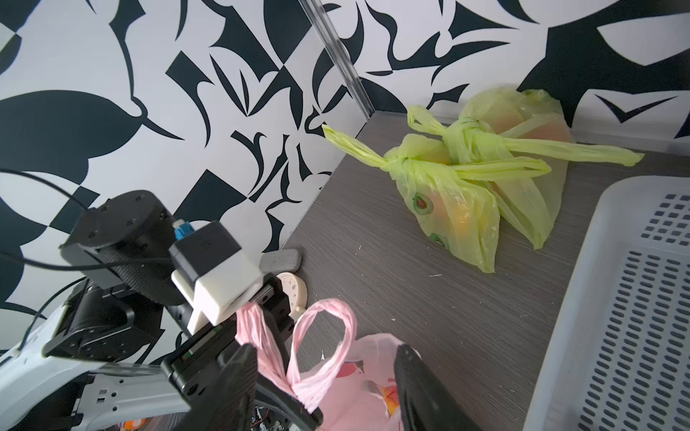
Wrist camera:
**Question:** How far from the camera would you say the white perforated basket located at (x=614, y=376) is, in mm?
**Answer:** approximately 299 mm

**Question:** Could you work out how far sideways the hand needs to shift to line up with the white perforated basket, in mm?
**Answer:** right 350 mm

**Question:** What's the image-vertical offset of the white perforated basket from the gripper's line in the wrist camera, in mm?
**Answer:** down 210 mm

